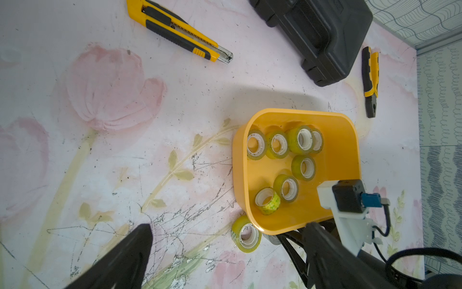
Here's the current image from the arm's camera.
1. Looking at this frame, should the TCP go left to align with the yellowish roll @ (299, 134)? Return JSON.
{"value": false}
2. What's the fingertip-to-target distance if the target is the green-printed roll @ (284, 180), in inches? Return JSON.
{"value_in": 8.8}
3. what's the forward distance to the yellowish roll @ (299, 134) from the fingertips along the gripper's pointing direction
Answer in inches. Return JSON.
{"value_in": 8.2}
